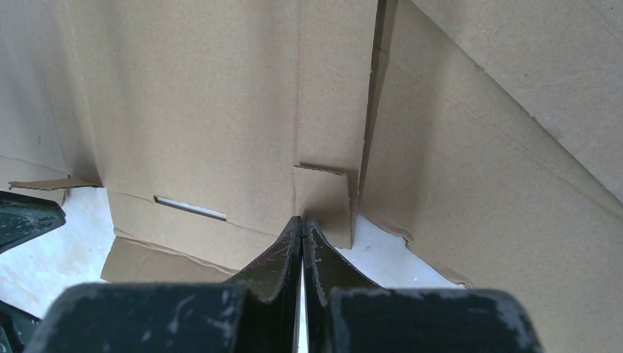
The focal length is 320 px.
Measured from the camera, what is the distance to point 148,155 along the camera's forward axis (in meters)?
0.177

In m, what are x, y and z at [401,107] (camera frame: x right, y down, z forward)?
(0.035, -0.027, 0.122)

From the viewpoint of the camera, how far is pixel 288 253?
97 millimetres

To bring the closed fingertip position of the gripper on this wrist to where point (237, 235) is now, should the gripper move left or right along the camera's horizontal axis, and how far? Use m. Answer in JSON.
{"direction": "left", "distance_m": 0.037}

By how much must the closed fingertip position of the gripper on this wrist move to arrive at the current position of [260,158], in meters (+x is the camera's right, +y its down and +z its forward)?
(-0.020, -0.030, 0.002)

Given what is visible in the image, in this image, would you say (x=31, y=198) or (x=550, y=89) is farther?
(x=31, y=198)

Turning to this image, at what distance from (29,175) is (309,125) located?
0.226 m

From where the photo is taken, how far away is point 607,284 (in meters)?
0.116

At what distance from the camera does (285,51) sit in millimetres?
129

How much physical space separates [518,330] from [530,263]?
0.115 metres

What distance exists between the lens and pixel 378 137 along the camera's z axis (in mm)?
129

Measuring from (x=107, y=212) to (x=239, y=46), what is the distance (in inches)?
6.01

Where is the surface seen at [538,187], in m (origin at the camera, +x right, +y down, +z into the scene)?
(0.082, 0.003, 0.114)

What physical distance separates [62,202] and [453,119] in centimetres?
25.6

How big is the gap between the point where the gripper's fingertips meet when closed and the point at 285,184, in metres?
0.020

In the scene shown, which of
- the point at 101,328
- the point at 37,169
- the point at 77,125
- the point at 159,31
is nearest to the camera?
the point at 101,328

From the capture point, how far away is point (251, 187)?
15.9 cm

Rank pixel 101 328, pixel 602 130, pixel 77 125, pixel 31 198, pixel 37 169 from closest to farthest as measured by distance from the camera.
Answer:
1. pixel 101 328
2. pixel 602 130
3. pixel 31 198
4. pixel 77 125
5. pixel 37 169

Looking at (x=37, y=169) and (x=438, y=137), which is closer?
(x=438, y=137)

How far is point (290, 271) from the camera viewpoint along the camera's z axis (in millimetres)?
88

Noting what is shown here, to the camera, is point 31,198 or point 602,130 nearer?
point 602,130

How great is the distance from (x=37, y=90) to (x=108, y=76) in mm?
68

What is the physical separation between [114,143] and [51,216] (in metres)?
0.052

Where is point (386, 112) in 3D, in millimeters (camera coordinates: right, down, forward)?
(29, -26, 125)

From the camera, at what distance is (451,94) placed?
0.115m

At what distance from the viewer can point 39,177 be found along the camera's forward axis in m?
0.226

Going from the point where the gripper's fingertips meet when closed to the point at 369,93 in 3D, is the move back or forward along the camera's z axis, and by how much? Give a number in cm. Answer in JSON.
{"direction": "back", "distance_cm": 2.4}
